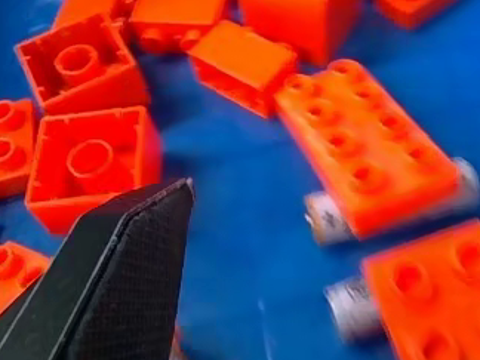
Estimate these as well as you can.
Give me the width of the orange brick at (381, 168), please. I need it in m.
0.029 m
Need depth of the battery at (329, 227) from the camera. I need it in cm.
15.7 cm
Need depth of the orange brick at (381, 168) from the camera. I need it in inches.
5.9 in
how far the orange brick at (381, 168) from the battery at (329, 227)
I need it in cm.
2.2 cm
